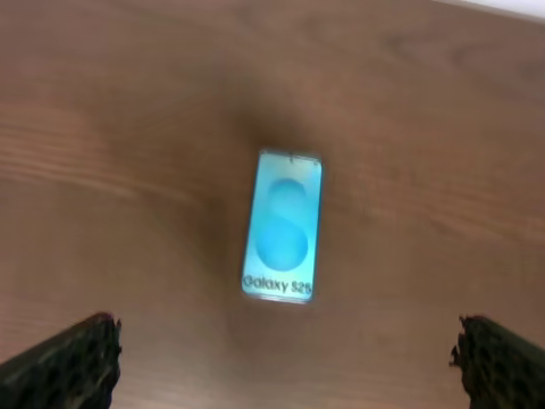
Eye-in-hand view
From where the picture was taken, the spot at x=248, y=118 is about 40.5 centimeters away.
Between the spot at x=9, y=210 and the spot at x=414, y=138, the one closer to the camera is the spot at x=9, y=210.
The z-distance from the camera to the spot at x=421, y=73 is 46.0 centimeters.
